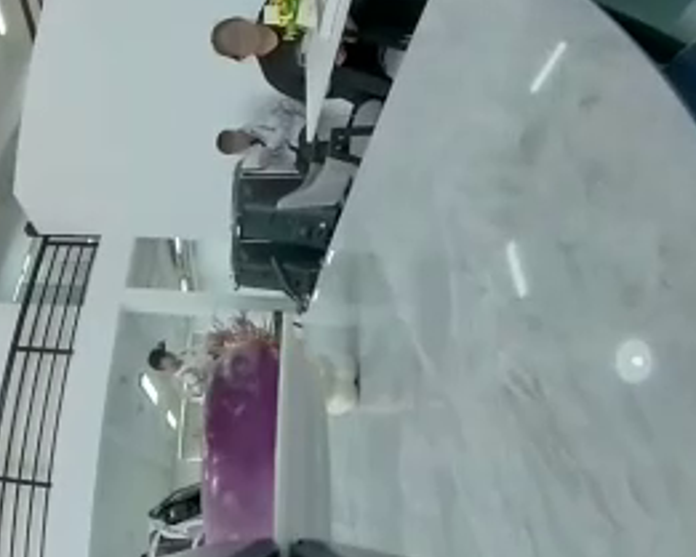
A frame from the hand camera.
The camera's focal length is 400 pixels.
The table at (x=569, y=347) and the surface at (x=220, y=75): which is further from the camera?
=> the surface at (x=220, y=75)
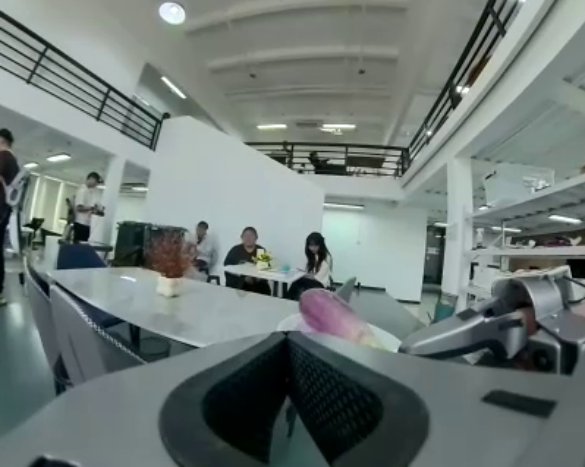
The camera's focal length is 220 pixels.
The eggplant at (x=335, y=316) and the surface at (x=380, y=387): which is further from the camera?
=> the eggplant at (x=335, y=316)
